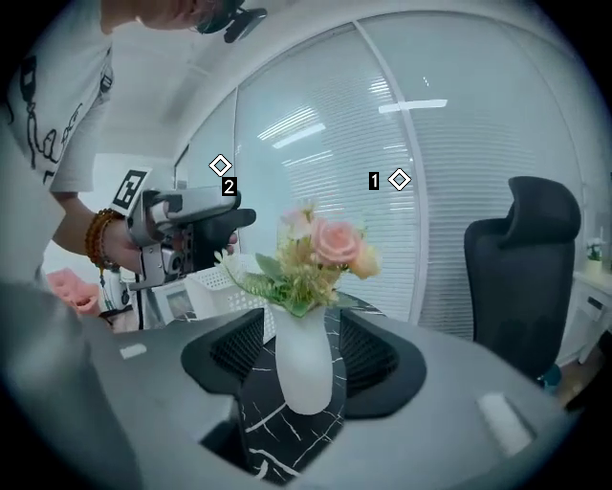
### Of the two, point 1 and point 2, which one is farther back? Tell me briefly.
Of point 1 and point 2, the one sitting further away is point 2.

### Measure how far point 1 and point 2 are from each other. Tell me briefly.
Taking depth into account, point 1 and point 2 are 136.1 centimeters apart.

